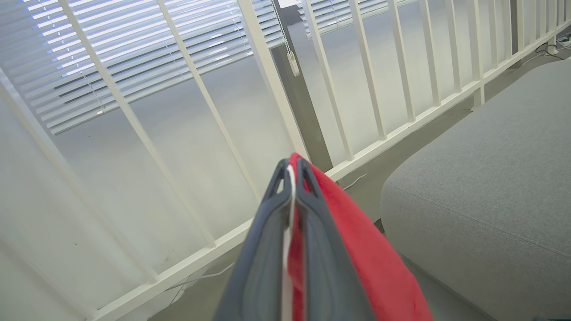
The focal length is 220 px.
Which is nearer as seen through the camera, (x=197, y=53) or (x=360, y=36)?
(x=197, y=53)

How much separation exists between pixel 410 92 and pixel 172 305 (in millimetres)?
1263

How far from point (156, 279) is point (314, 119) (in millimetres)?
822

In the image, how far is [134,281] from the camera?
2.369ft

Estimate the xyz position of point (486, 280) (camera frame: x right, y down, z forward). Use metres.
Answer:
(0.387, 0.249, 0.392)

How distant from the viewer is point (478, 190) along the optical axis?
0.424 m

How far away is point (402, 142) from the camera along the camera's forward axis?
121.4 cm

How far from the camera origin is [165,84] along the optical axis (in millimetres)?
598

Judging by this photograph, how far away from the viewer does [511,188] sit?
15.41 inches

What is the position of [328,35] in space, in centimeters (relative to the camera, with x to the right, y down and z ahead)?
(19.5, -51.4, 95.3)

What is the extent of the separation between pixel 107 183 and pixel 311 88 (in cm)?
85.6

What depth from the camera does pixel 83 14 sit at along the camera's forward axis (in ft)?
1.617

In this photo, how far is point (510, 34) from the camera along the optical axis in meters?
1.239

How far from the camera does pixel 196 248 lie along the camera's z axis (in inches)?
36.40

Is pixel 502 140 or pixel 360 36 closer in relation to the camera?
pixel 502 140

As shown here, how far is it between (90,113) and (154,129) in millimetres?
226

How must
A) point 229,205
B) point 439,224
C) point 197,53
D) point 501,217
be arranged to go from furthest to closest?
point 229,205
point 197,53
point 439,224
point 501,217

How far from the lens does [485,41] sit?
46.00 inches

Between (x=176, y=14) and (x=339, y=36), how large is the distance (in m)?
0.692

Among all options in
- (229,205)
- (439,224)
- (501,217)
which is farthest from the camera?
(229,205)

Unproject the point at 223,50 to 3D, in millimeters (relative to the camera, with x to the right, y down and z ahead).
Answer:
(-185, -304, 648)

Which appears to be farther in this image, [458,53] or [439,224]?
[458,53]

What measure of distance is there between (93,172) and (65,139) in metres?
0.131
